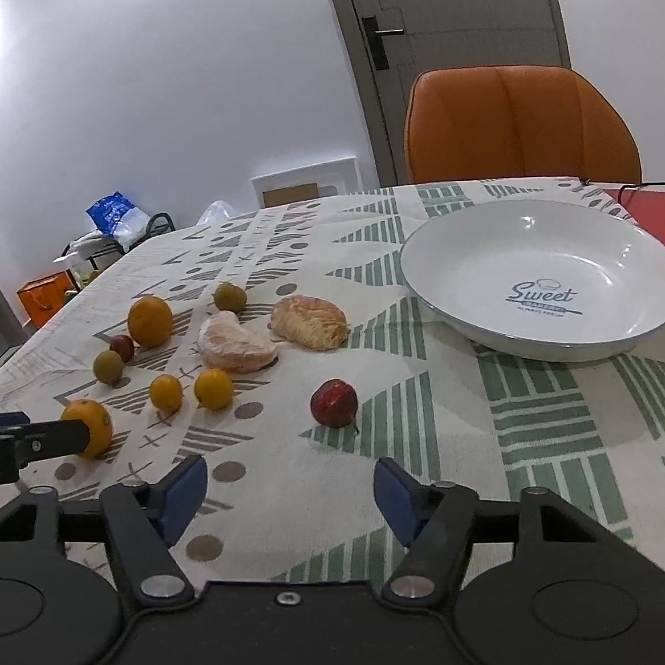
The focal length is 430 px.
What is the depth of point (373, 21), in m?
1.207
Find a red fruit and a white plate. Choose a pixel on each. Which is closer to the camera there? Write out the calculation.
Red fruit: at (334, 403), depth ≈ 21.8 cm
White plate: at (642, 333), depth ≈ 15.6 cm
Depths: 15.6 < 21.8
Closer: white plate
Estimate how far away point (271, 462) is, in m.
0.220
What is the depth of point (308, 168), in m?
1.642
